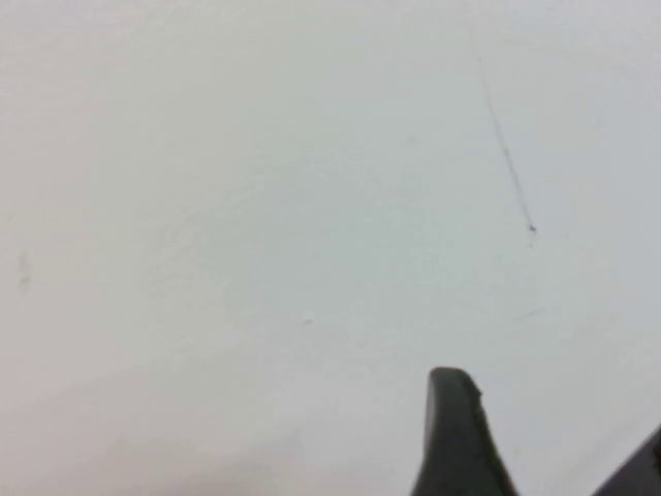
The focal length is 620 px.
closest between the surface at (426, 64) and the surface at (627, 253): The surface at (426, 64).
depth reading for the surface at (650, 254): 394mm.
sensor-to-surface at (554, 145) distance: 282mm.
